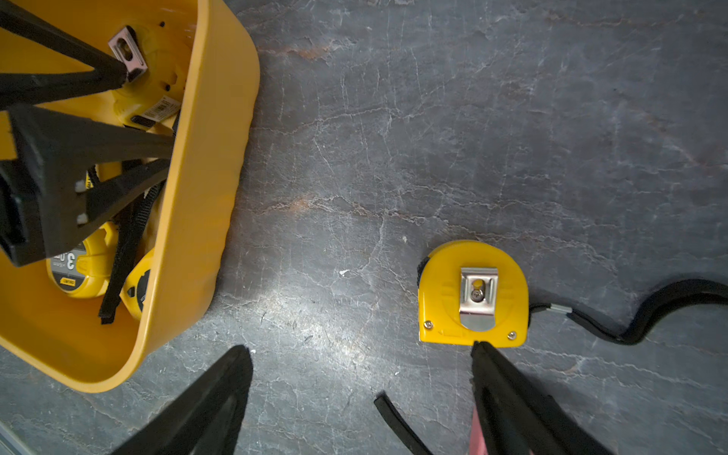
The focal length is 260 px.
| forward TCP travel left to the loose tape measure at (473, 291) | 47 millimetres |
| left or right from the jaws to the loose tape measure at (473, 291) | right |
